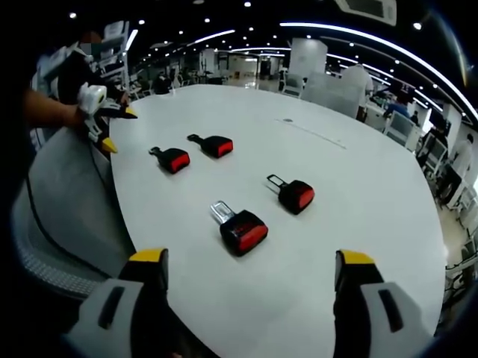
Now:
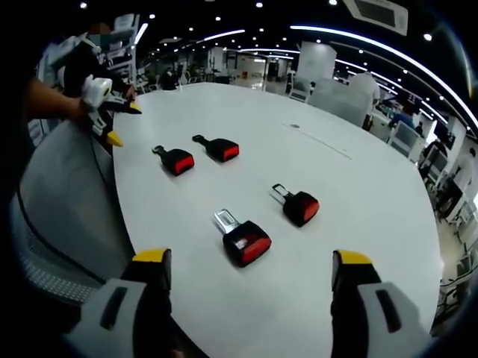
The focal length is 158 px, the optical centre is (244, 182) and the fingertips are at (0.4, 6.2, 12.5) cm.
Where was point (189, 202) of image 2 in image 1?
[186, 197]
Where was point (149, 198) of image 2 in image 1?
[147, 197]
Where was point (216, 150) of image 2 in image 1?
[211, 147]
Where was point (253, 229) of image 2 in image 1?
[249, 217]
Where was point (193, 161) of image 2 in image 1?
[189, 159]
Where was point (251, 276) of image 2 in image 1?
[249, 264]
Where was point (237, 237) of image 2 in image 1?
[233, 226]
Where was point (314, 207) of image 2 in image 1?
[309, 194]
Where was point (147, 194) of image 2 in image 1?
[145, 193]
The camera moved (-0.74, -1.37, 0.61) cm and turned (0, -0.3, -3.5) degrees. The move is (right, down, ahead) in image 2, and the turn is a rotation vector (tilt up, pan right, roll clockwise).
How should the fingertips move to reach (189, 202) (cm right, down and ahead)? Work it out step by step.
Same point in image 1: (186, 197)
Lens distortion: small
With the camera's turn undone = (186, 197) rotated by (0, 0.3, 3.5) degrees = (186, 193)
Shift in y = 193 - 202 = -9 px, too small to triangulate
Depth by eye ≈ 25.0 cm
Right of the camera ≈ -9.1 cm
Down from the camera ≈ 3.4 cm
From the fingertips = (right, down, depth) - fingertips = (-9.1, 3.4, 25.0) - (0.4, 6.2, 12.5) = (-9.5, -2.8, 12.5) cm
Between the fingers? no
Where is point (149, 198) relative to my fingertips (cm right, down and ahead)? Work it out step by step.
Same point in image 1: (147, 197)
Lens distortion: too large to triangulate
Depth by eye ≈ 24.5 cm
Right of the camera ≈ -16.9 cm
Down from the camera ≈ 3.0 cm
From the fingertips = (right, down, depth) - fingertips = (-16.9, 3.0, 24.5) - (0.4, 6.2, 12.5) = (-17.3, -3.2, 12.0) cm
Between the fingers? no
